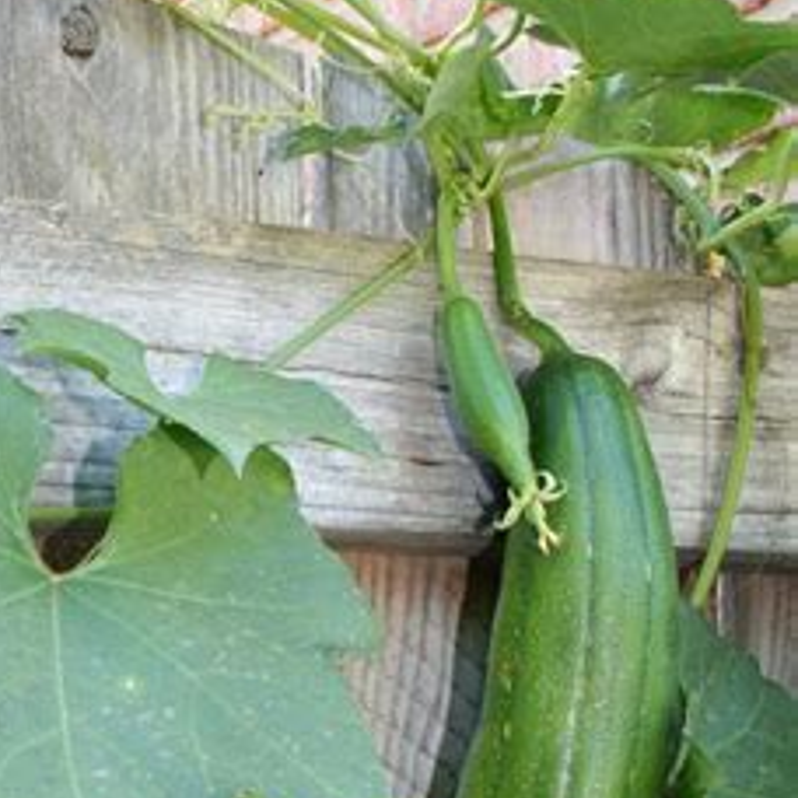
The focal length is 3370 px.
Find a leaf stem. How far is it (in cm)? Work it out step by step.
Position in the image: (740, 442)
Edges: (705, 603), (757, 281)
Apparent size = sqrt((757 - 705)**2 + (603 - 281)**2) = 326 px
Real size ~ 9.9 cm
Depth = focal length * real size / apparent size = 3370 * 9.9 / 326 = 102.3 cm
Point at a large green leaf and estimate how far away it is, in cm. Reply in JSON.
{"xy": [85, 670], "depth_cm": 82.2}
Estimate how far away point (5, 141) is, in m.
0.99
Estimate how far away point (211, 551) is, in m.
0.85
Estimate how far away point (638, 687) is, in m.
0.95
